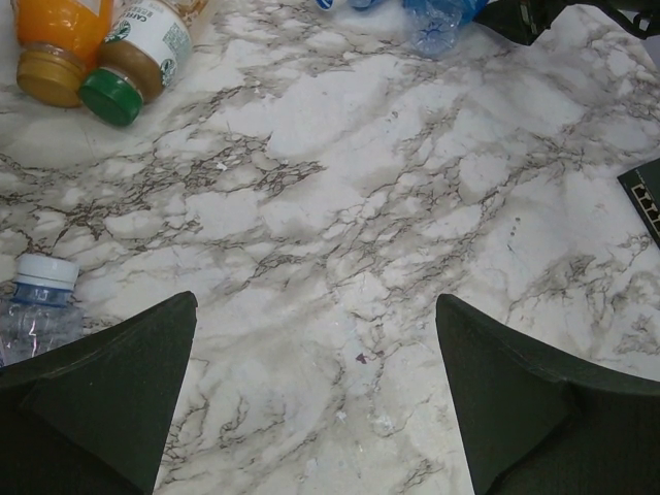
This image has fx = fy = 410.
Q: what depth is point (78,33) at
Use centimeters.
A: 28.8
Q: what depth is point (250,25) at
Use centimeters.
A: 39.2
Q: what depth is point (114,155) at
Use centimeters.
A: 31.6
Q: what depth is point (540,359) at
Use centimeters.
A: 8.5
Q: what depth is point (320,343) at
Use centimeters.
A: 31.9
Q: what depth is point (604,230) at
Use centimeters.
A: 44.9
